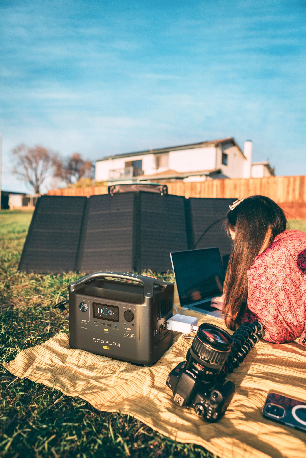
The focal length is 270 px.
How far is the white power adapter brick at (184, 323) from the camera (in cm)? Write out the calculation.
Opposite edges: (167, 321), (198, 327)
Real size ≈ 20.6 cm
Apparent size = √((198 - 167)² + (327 - 321)²) = 32 px
Depth = focal length · real size / apparent size = 270 · 20.6 / 32 = 173.8 cm
